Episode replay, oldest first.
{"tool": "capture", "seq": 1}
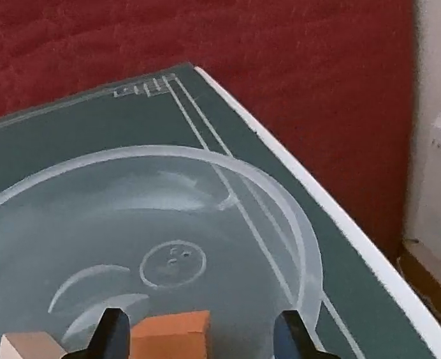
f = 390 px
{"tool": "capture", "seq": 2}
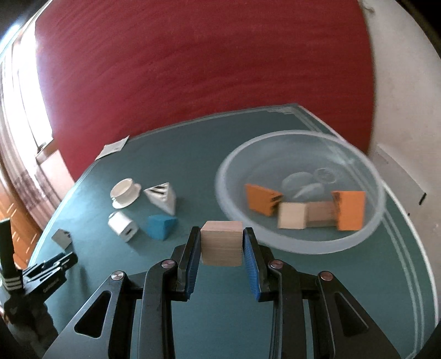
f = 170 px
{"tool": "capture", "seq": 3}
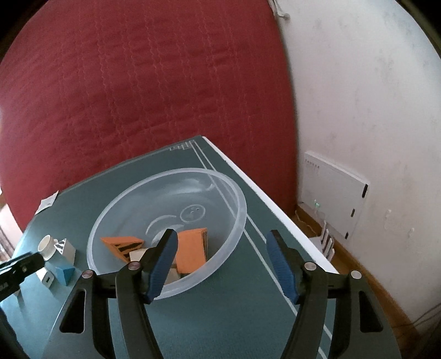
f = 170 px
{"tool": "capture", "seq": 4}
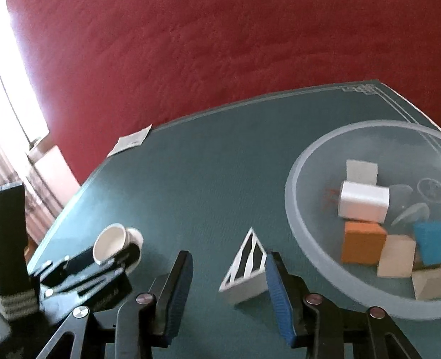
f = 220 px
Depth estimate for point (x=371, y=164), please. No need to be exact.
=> roughly 154 mm
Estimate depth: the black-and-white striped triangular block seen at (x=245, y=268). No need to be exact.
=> roughly 148 mm
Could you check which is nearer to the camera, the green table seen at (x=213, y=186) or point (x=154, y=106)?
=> the green table seen at (x=213, y=186)
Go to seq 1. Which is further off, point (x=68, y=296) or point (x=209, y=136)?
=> point (x=209, y=136)
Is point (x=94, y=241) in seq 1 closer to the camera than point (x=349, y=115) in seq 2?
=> yes
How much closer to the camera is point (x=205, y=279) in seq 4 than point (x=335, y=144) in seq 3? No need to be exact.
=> 411 mm
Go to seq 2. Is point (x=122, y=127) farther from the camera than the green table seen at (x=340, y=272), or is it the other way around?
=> point (x=122, y=127)
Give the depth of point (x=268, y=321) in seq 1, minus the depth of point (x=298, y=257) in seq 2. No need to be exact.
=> 29 mm
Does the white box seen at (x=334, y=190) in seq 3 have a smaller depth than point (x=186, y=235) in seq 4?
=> no
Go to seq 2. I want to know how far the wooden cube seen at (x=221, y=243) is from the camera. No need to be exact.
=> roughly 114 mm
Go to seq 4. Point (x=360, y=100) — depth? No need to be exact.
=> roughly 337 mm
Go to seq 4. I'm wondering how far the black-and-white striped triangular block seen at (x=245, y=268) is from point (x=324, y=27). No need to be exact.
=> roughly 575 mm
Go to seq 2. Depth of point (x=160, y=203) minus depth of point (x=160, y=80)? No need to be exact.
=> roughly -276 mm
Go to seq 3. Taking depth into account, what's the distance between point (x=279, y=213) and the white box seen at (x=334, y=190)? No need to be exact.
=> roughly 646 mm
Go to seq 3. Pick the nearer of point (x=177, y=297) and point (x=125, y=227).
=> point (x=177, y=297)
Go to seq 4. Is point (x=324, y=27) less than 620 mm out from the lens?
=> yes
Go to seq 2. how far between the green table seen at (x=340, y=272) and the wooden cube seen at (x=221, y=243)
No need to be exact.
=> roughly 124 mm
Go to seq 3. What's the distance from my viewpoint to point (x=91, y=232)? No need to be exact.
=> roughly 187 mm
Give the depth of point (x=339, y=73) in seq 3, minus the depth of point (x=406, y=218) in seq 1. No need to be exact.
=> -526 mm
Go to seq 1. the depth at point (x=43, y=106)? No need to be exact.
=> roughly 503 mm
